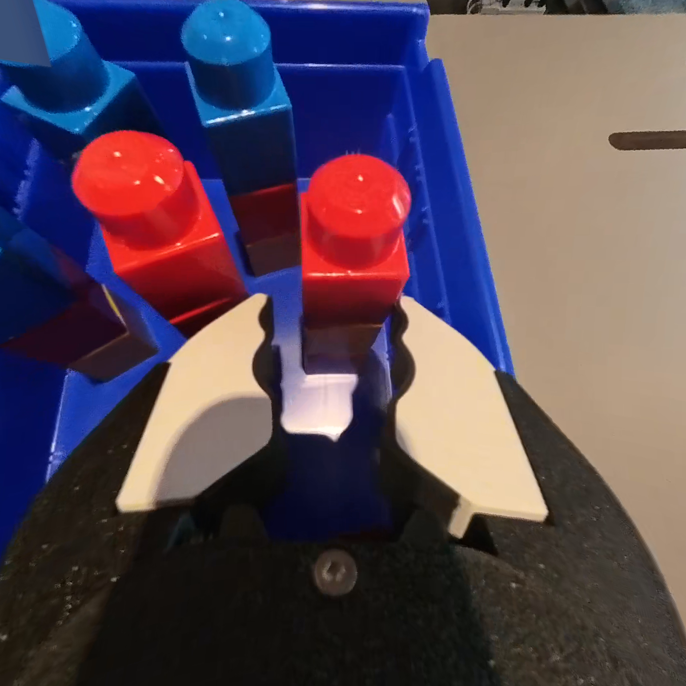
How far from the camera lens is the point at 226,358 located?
91 millimetres

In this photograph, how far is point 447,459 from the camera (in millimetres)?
70

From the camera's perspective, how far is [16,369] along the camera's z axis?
0.549ft

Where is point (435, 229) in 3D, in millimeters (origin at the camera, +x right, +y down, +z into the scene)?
(40, -50, 154)

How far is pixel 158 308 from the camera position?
123mm

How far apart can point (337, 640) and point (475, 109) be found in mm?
384

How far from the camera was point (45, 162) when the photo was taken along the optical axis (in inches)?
7.23

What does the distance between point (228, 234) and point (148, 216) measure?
15.0 cm

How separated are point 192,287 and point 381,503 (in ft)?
0.493

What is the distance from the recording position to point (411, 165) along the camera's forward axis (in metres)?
0.175

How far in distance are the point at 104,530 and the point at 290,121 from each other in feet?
0.428

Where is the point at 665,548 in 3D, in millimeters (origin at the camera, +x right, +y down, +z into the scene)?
(187, 118, 222)

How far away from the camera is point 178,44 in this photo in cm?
16.3

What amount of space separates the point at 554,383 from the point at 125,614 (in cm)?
26.2

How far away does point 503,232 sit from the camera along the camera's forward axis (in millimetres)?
279

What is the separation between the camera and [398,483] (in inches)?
2.97

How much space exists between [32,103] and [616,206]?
376 millimetres

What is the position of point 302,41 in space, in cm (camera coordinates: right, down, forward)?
(-2.0, -15.1, 16.8)
